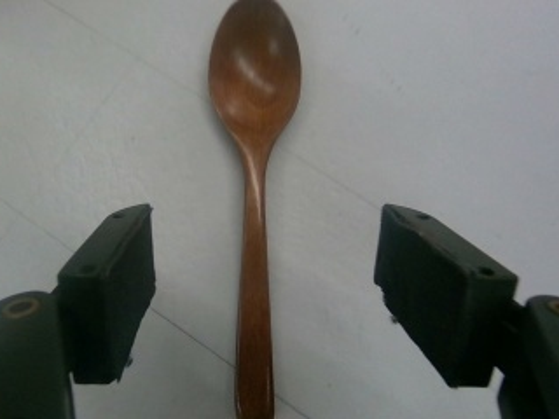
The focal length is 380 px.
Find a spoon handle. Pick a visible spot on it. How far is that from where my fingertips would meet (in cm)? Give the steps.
Where the fingertips would meet: at (261, 231), depth: about 11.2 cm
Spoon handle: at (254, 379), depth: about 15.6 cm
Forward = object depth - fingertip depth = 15.6 - 11.2 = 4.4 cm
Right of the fingertips: about 0.1 cm
Down from the fingertips: about 6.4 cm
Straight-line distance = sqrt(forward^2 + right^2 + down^2) = sqrt(4.4^2 + 0.1^2 + 6.4^2) = 7.8 cm
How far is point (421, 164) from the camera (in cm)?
17.5
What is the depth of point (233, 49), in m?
0.163
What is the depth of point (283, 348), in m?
0.165
